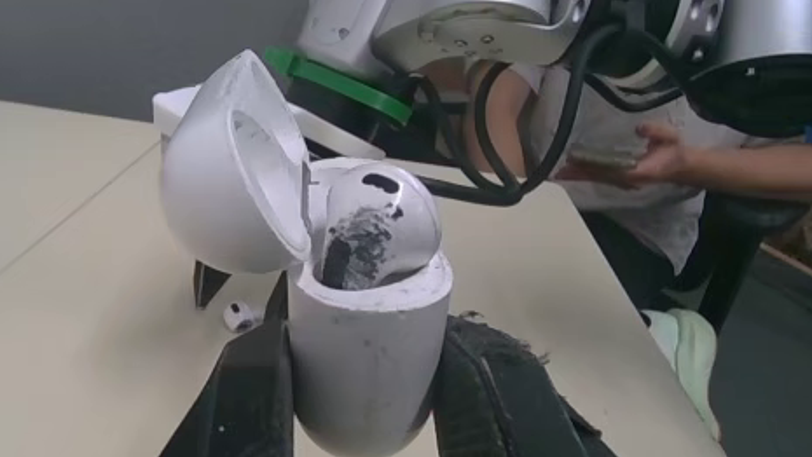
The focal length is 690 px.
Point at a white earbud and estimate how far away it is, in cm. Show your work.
Pixel: (383, 217)
Edges: (377, 287), (389, 166)
Apparent size = sqrt((389 - 377)^2 + (287 - 166)^2) = 122 px
True size ≈ 1.5 cm
Distance from the camera = focal length * true size / apparent size = 690 * 1.5 / 122 = 8.5 cm
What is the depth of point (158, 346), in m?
0.318
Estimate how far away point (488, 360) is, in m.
0.078
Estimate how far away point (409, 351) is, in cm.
8.0
